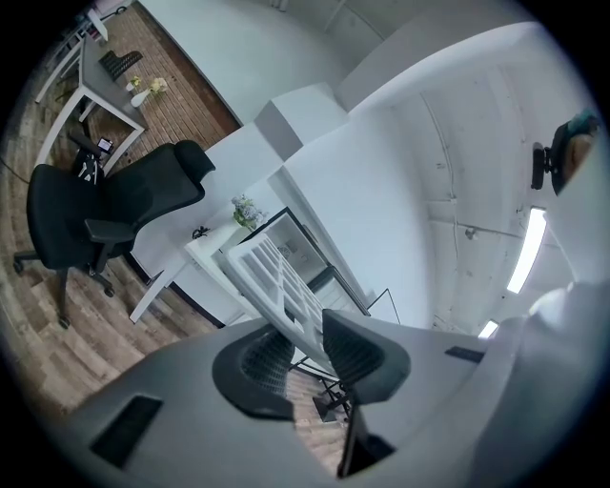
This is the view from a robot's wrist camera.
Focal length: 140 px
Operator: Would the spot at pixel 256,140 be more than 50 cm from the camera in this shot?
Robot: Yes.
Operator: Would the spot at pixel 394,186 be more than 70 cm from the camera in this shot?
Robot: Yes.
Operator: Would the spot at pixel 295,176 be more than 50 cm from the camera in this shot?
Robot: Yes.
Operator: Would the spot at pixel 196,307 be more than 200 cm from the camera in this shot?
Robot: No.
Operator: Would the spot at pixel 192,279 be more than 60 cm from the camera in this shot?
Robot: Yes.
